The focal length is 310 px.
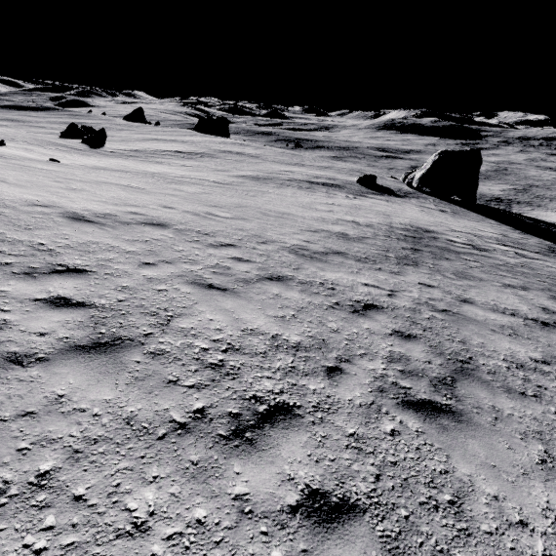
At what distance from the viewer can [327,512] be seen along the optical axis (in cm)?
281

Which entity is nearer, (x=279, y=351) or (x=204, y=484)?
(x=204, y=484)

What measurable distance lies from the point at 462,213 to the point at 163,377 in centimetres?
3451

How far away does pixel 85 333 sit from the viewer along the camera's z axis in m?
3.94

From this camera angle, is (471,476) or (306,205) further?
(306,205)

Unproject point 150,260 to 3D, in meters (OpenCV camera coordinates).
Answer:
(-2.65, -0.36, 6.47)

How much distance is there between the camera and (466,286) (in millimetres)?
10691

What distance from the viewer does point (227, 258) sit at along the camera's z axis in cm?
775

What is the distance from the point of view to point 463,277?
1156 cm

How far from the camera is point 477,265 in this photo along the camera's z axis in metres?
13.6

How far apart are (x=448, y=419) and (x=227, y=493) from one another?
3319 mm

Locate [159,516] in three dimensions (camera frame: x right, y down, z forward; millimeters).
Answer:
(-908, 1820, 2412)

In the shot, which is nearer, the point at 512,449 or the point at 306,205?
the point at 512,449

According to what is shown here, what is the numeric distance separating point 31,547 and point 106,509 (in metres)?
0.44

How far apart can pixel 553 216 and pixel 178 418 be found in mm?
97148

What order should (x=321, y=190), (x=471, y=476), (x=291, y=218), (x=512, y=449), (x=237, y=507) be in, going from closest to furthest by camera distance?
(x=237, y=507), (x=471, y=476), (x=512, y=449), (x=291, y=218), (x=321, y=190)

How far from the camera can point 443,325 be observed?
23.7 ft

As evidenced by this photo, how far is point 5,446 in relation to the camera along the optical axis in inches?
98.4

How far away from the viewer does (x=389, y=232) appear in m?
16.1

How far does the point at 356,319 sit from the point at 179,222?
629 centimetres

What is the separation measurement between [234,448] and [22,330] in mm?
2872

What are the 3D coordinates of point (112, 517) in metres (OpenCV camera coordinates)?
(-1.21, 1.75, 2.31)

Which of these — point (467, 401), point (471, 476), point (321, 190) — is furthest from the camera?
point (321, 190)
